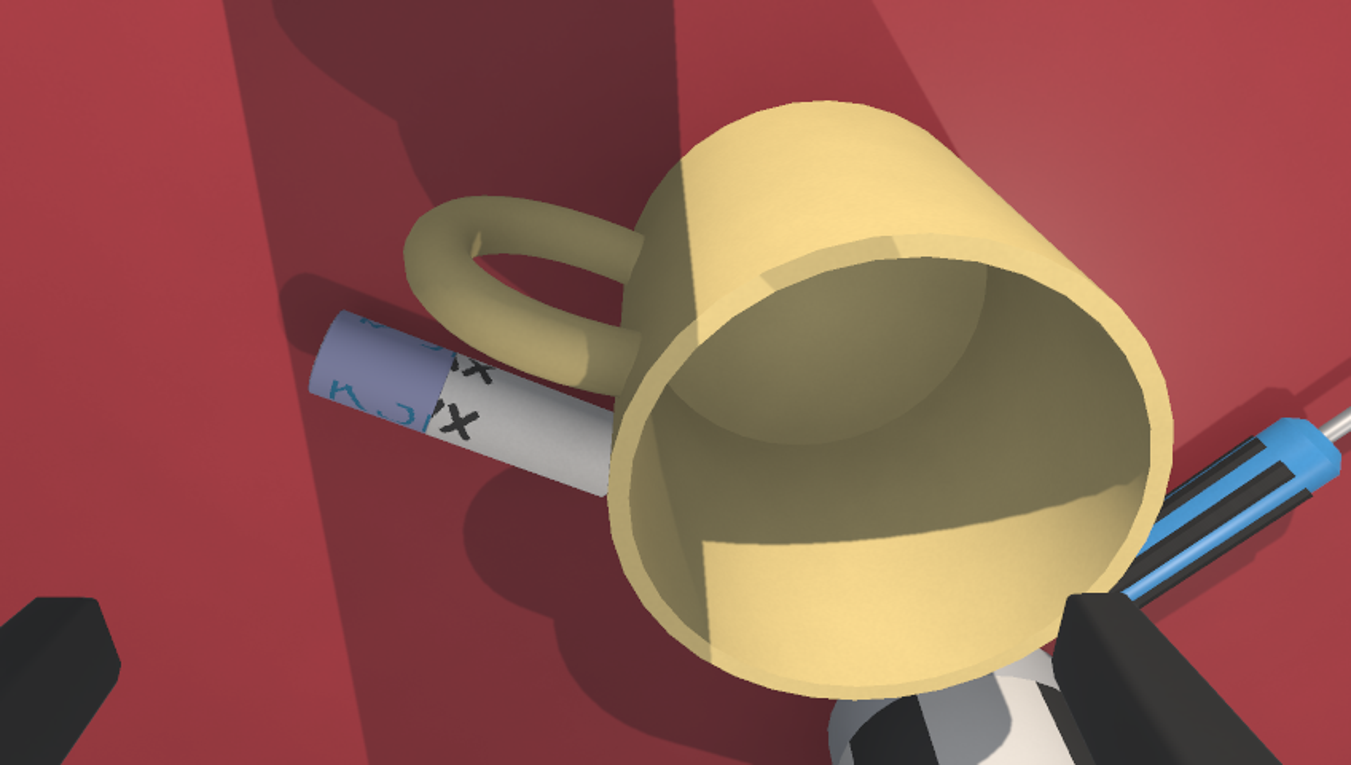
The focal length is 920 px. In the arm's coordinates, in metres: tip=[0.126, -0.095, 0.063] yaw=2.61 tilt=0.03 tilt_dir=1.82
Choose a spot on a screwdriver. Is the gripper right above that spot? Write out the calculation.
Screwdriver: pixel (1233, 502)
Spot straight below the gripper: (619, 265)
Offset right in the picture ≈ 0.135 m
Offset up in the picture ≈ -0.052 m
Picture right, in the arm's axes = (cos(yaw), sin(yaw)) = (cos(2.61), sin(2.61)) = (-0.862, 0.507)
Picture up, in the arm's axes = (-sin(yaw), cos(yaw)) = (-0.507, -0.862)
Move = offset right * picture right + offset up * picture up = 0.135 * (-0.862, 0.507) + (-0.052) * (-0.507, -0.862) = (-0.090, 0.113) m
Goal = tip + move = (0.126, -0.095) + (-0.090, 0.113) = (0.036, 0.018) m
Distance to move = sqrt((-0.090)^2 + 0.113^2) = 0.144 m
Lined up (within 0.02 m)? 0.144 >= 0.02, so no
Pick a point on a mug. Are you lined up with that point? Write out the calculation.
Mug: pixel (837, 402)
Spot straight below the gripper: (619, 265)
Offset right in the picture ≈ 0.047 m
Offset up in the picture ≈ -0.031 m
Picture right, in the arm's axes = (cos(yaw), sin(yaw)) = (cos(2.61), sin(2.61)) = (-0.862, 0.507)
Picture up, in the arm's axes = (-sin(yaw), cos(yaw)) = (-0.507, -0.862)
Move = offset right * picture right + offset up * picture up = 0.047 * (-0.862, 0.507) + (-0.031) * (-0.507, -0.862) = (-0.025, 0.051) m
Goal = tip + move = (0.126, -0.095) + (-0.025, 0.051) = (0.101, -0.044) m
Distance to move = sqrt((-0.025)^2 + 0.051^2) = 0.057 m
Lined up (within 0.02 m)? 0.057 >= 0.02, so no
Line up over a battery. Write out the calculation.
Battery: pixel (464, 402)
Spot straight below the gripper: (619, 265)
Offset right in the picture ≈ -0.031 m
Offset up in the picture ≈ -0.023 m
Picture right, in the arm's axes = (cos(yaw), sin(yaw)) = (cos(2.61), sin(2.61)) = (-0.862, 0.507)
Picture up, in the arm's axes = (-sin(yaw), cos(yaw)) = (-0.507, -0.862)
Move = offset right * picture right + offset up * picture up = -0.031 * (-0.862, 0.507) + (-0.023) * (-0.507, -0.862) = (0.038, 0.004) m
Goal = tip + move = (0.126, -0.095) + (0.038, 0.004) = (0.164, -0.091) m
Distance to move = sqrt(0.038^2 + 0.004^2) = 0.038 m
Lined up before moving (within 0.02 m)? 0.038 >= 0.02, so no
